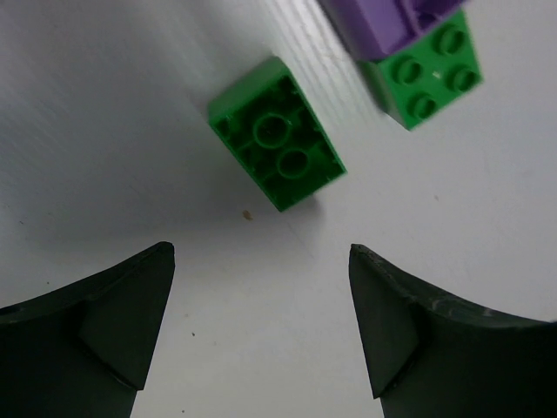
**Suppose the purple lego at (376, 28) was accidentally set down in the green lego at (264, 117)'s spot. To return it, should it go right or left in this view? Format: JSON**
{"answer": "right"}

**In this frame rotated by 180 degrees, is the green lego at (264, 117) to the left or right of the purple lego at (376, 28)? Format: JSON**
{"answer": "right"}

